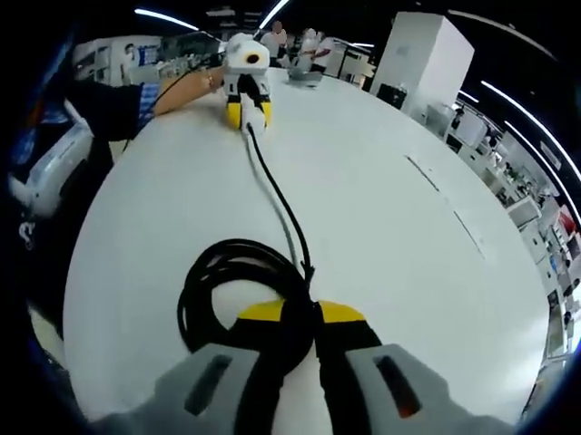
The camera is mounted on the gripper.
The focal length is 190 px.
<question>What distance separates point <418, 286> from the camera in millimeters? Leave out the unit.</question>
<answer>160</answer>
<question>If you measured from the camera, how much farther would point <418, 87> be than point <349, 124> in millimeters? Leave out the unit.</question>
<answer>1395</answer>
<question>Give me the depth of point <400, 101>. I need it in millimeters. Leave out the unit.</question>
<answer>2148</answer>
